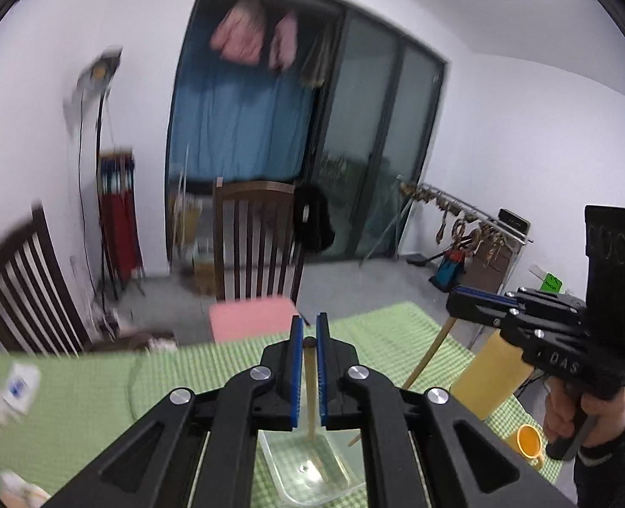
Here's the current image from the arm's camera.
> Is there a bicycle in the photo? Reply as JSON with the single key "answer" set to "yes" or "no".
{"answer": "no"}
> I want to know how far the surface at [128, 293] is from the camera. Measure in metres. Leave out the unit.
1.46
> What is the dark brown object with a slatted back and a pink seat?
A wooden chair
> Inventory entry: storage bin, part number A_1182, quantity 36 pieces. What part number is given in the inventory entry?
A_1182
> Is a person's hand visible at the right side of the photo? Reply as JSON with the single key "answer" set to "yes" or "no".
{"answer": "yes"}
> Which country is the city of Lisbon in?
Portugal
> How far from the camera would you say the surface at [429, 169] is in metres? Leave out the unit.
2.38
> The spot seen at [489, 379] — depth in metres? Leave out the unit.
0.38
